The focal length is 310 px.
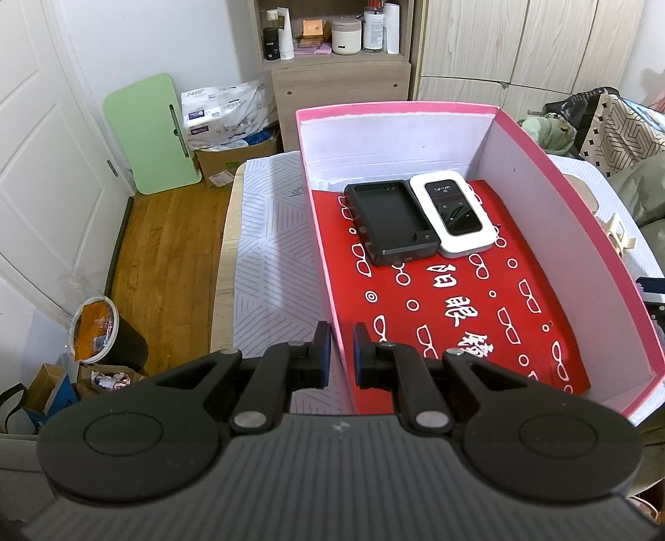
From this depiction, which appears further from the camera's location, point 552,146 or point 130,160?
point 130,160

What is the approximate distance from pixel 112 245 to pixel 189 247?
1.323ft

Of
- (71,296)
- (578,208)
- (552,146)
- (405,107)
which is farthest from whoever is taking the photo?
(552,146)

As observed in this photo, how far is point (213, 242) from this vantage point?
1.18m

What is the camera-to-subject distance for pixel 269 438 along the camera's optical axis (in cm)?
5.5

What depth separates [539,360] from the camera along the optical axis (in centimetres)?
20.2

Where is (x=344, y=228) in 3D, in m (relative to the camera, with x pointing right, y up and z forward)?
(0.006, 0.028, 0.282)

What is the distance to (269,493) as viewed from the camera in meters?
0.04

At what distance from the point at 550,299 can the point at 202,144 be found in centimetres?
122.3

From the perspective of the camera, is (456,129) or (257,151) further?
(257,151)

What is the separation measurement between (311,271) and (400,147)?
15.0cm

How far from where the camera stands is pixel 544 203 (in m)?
0.24

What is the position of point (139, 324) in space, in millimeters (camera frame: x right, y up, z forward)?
(-742, -246, 991)

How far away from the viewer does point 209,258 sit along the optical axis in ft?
3.75

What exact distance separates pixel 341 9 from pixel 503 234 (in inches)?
42.92

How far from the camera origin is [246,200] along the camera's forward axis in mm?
346

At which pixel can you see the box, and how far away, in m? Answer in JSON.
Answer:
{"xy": [561, 217], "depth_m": 0.218}

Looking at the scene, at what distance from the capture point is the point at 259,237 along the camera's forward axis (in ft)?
1.03
